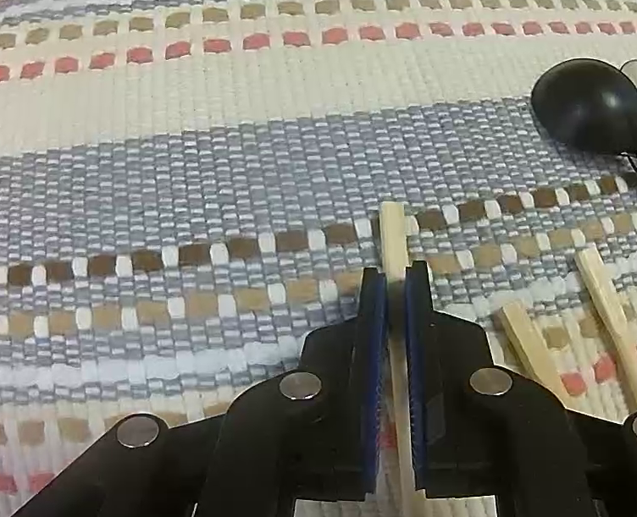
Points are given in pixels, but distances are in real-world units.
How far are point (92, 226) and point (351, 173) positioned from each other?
7.6 cm

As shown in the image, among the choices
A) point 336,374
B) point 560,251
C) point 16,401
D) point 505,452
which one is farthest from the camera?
point 560,251

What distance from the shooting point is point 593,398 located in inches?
5.17

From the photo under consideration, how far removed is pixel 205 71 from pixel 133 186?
44 mm

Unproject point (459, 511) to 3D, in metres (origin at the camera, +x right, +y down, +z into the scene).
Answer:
(0.033, 0.067, 0.121)

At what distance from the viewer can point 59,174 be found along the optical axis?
0.459 ft

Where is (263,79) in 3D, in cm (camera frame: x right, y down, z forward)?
(-1.8, -5.5, 15.6)

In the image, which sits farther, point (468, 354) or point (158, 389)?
point (158, 389)

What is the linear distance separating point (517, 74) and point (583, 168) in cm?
4.2

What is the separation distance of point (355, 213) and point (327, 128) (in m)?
0.03

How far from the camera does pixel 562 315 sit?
13.9 cm

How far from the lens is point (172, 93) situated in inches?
5.96

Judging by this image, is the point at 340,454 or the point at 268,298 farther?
the point at 268,298

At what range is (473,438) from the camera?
0.07 meters

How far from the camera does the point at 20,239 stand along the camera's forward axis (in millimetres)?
133

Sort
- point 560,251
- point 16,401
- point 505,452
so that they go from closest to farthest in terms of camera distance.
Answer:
point 505,452 < point 16,401 < point 560,251

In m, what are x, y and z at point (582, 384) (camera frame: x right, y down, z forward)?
(0.073, 0.039, 0.132)

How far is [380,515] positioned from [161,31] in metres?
0.16

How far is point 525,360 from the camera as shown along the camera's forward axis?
0.13 metres

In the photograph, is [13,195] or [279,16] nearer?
[13,195]

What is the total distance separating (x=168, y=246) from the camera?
137 millimetres

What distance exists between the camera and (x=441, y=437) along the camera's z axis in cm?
7.5
